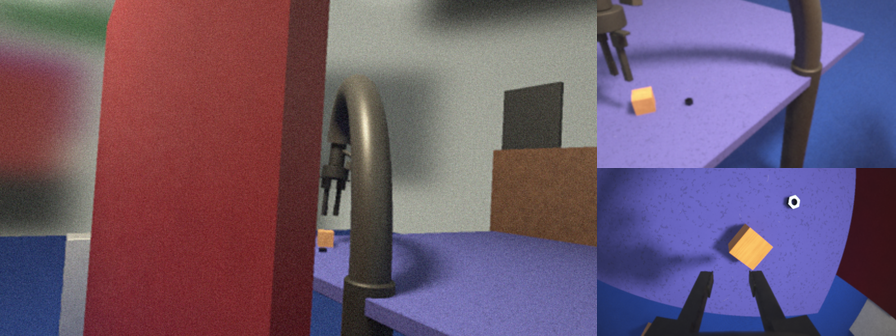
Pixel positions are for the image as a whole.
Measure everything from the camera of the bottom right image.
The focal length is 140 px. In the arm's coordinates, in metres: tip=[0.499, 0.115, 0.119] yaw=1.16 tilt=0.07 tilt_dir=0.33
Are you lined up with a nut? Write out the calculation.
Nut: at (795, 202)
Going straight down, the gripper lands at: (728, 251)
Error right in the image ≈ 0.113 m
Error up in the image ≈ 0.081 m
Image right, in the arm's axes = (cos(yaw), sin(yaw)) = (cos(1.16), sin(1.16)) = (0.399, 0.917)
Image up, in the arm's axes = (-sin(yaw), cos(yaw)) = (-0.917, 0.399)
Move = error right × image right + error up × image up = 0.113 × (0.399, 0.917) + 0.081 × (-0.917, 0.399) = (-0.029, 0.136) m
New position = tip + move = (0.499, 0.115) + (-0.029, 0.136) = (0.470, 0.251) m
Length of the move = √((-0.029)² + 0.136²) = 0.139 m
Lined up (within 0.02 m)? 0.139 ≥ 0.02, so no
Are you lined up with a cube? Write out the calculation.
Cube: at (749, 247)
Going straight down, the gripper lands at: (728, 251)
Error right in the image ≈ 0.027 m
Error up in the image ≈ 0.018 m
Image right, in the arm's axes = (cos(yaw), sin(yaw)) = (cos(1.16), sin(1.16)) = (0.399, 0.917)
Image up, in the arm's axes = (-sin(yaw), cos(yaw)) = (-0.917, 0.399)
Move = error right × image right + error up × image up = 0.027 × (0.399, 0.917) + 0.018 × (-0.917, 0.399) = (-0.006, 0.032) m
New position = tip + move = (0.499, 0.115) + (-0.006, 0.032) = (0.493, 0.147) m
Length of the move = √((-0.006)² + 0.032²) = 0.033 m
Lined up (within 0.02 m)? 0.033 ≥ 0.02, so no
